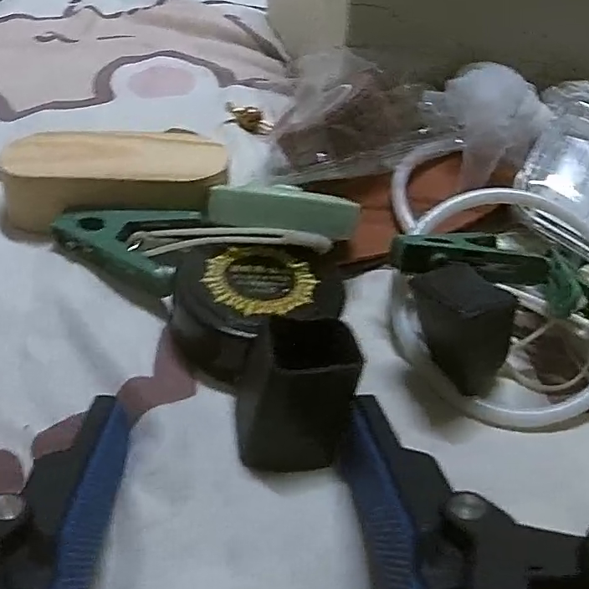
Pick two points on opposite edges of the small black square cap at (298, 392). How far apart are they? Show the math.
Actual span ~ 3.6 cm
Edges: (298, 319), (298, 472)
Span in the image = 472 - 319 = 153 px
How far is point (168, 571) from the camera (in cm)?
9.4
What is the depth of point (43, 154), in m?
0.18
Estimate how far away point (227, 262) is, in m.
0.15
